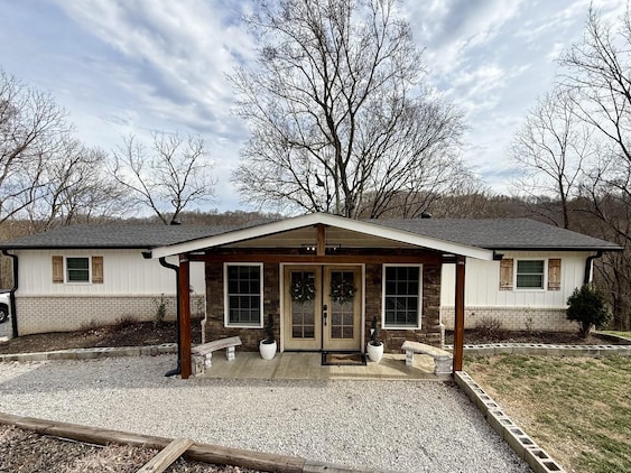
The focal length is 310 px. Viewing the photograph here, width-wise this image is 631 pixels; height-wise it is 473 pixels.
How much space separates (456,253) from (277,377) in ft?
13.0

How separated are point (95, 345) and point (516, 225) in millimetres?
12810

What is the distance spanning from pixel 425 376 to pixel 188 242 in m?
5.00

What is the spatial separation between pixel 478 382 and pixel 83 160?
23.2 meters

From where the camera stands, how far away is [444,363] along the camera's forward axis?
5.68m

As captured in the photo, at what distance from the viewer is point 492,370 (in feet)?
19.4

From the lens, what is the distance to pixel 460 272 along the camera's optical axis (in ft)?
18.5

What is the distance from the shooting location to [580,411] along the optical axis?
432 cm

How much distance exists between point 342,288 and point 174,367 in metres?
3.83

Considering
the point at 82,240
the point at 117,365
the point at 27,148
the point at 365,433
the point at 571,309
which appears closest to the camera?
the point at 365,433

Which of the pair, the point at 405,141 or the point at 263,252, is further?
the point at 405,141

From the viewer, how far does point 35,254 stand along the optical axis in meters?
9.54

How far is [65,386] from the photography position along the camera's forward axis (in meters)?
5.72

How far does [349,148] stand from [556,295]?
38.6ft

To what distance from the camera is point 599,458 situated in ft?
10.8

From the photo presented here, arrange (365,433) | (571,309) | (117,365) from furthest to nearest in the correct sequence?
1. (571,309)
2. (117,365)
3. (365,433)

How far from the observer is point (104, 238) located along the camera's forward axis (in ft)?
33.0

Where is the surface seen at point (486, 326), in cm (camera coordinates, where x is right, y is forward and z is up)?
(481, 843, -254)

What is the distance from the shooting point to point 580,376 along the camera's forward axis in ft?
18.3

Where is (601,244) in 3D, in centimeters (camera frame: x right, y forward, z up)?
(756, 790, -23)

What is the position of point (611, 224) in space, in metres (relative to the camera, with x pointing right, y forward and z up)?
(15.03, 15.20, 0.57)

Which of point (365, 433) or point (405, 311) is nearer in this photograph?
point (365, 433)

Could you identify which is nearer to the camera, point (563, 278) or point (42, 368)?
point (42, 368)
